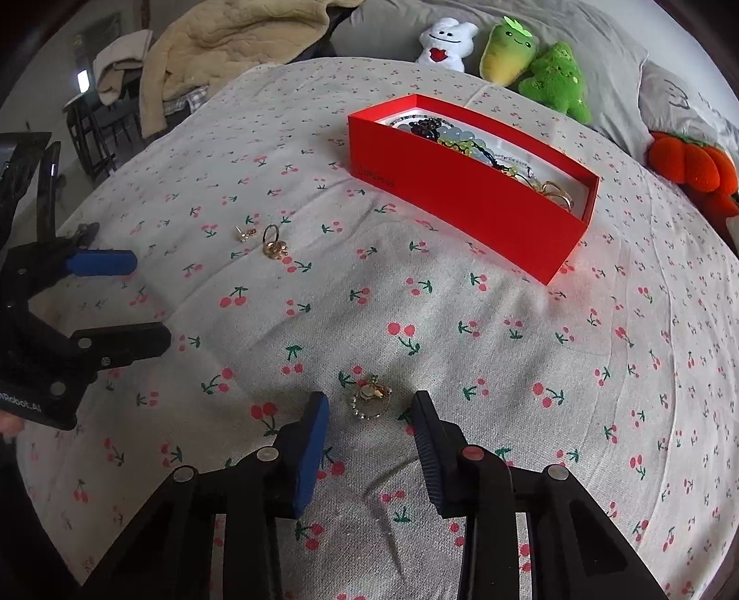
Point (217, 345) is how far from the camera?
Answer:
Somewhere near 126 mm.
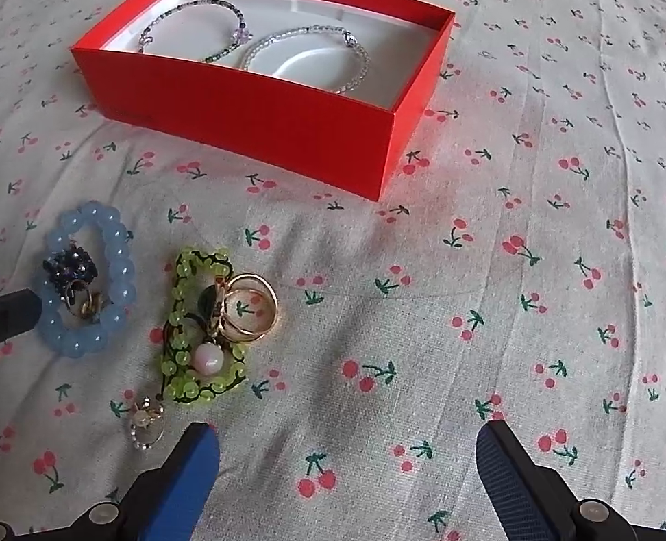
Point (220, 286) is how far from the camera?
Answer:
Somewhere near 150 mm.
